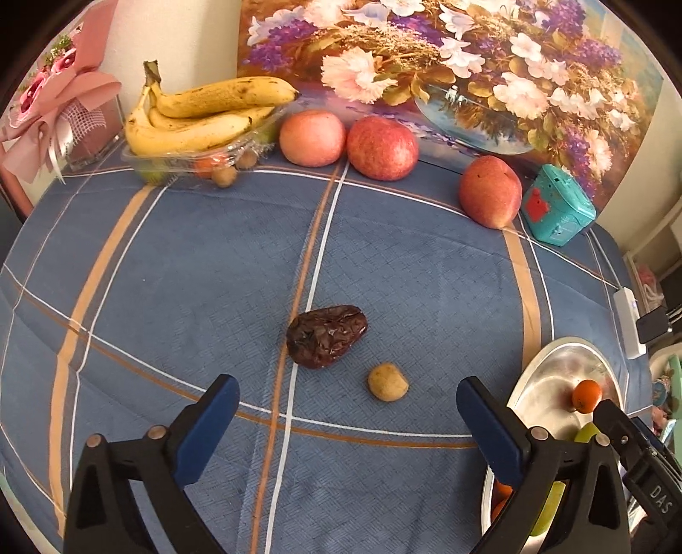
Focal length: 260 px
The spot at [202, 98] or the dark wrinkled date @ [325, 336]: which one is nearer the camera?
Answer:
dark wrinkled date @ [325, 336]
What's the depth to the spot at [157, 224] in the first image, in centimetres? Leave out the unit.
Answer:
20.8
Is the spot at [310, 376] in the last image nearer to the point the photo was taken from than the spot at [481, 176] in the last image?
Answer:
Yep
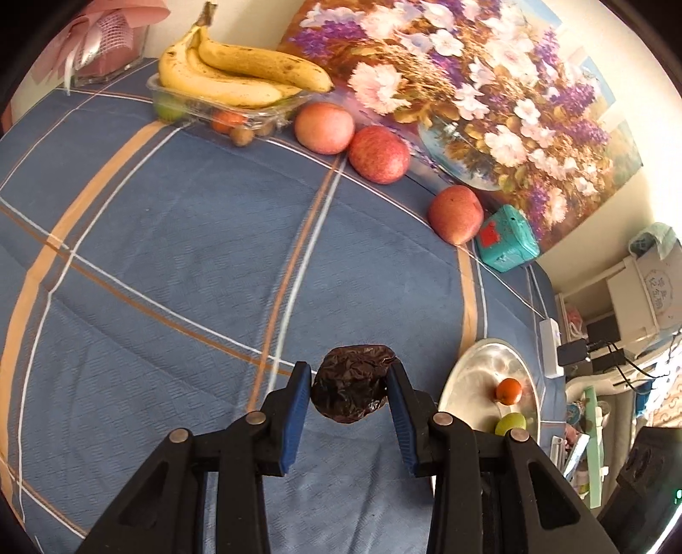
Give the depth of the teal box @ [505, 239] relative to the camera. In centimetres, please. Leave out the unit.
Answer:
32.9
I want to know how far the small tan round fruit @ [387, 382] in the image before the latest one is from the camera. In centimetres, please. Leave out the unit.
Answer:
15.7
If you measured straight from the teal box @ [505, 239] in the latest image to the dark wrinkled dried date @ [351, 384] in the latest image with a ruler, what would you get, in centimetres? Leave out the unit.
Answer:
34.7
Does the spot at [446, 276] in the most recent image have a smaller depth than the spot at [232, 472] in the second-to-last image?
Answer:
Nope
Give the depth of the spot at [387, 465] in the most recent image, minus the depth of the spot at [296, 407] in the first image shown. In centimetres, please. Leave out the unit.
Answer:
2.6
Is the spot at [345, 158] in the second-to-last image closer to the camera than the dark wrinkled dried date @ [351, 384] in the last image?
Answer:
Nope
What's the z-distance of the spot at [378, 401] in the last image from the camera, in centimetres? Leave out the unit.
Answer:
11.5
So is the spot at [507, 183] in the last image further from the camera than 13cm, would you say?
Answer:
Yep
